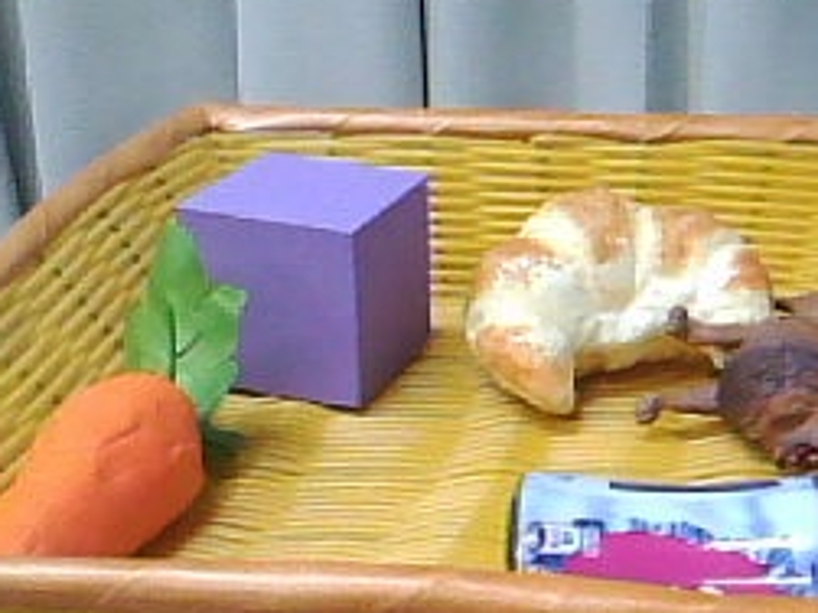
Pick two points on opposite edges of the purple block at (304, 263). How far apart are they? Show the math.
True size ≈ 8.2 cm
Endpoints: (304, 158), (304, 399)
Size in the image = 399 - 158 = 241 px
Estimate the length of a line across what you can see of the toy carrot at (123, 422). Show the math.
True size ≈ 3.8 cm
Endpoints: (77, 392), (203, 473)
Size in the image = sqrt((203 - 77)^2 + (473 - 392)^2) = 150 px
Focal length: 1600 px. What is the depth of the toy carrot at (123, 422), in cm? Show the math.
Depth = focal length * true size / size in the image = 1600 * 3.8 / 150 = 40.5 cm
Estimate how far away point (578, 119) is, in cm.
60.5
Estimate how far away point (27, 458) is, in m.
0.395
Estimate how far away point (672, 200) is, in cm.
60.2
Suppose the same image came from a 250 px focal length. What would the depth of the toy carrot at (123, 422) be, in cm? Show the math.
Depth = focal length * true size / size in the image = 250 * 3.8 / 150 = 6.3 cm
